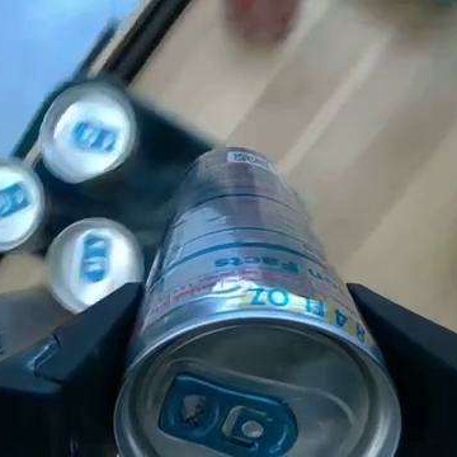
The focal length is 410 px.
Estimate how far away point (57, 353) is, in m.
0.068
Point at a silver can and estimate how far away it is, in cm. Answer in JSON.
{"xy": [0, 198], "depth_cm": 22.9}
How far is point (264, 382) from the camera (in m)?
0.075
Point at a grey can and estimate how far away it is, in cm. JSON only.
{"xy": [88, 135], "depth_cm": 22.4}
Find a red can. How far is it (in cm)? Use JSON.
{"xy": [259, 18], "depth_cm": 30.3}
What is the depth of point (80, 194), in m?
0.236
